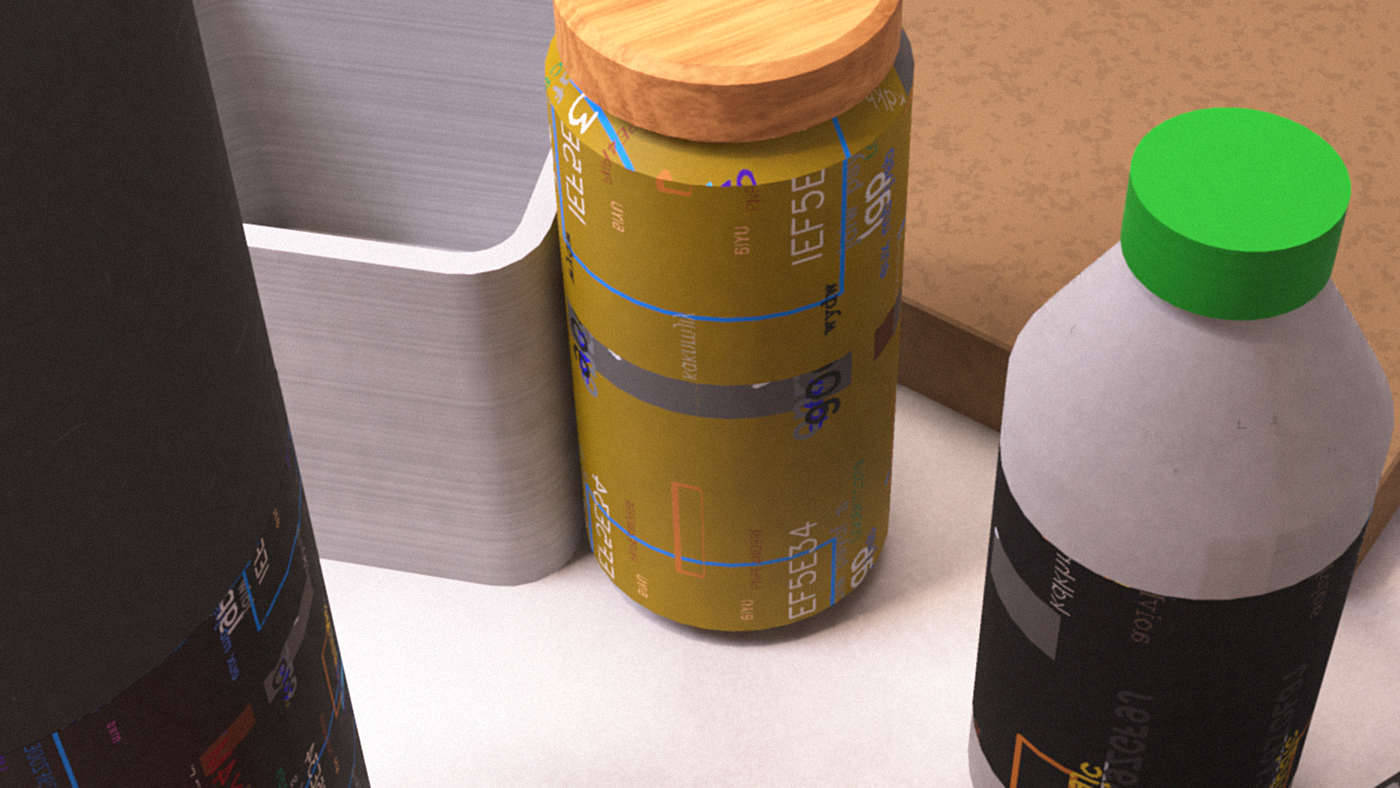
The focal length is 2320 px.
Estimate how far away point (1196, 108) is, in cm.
50.9
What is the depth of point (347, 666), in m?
0.44
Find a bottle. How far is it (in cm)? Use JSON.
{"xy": [1182, 478], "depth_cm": 33.0}
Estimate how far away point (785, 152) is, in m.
0.36
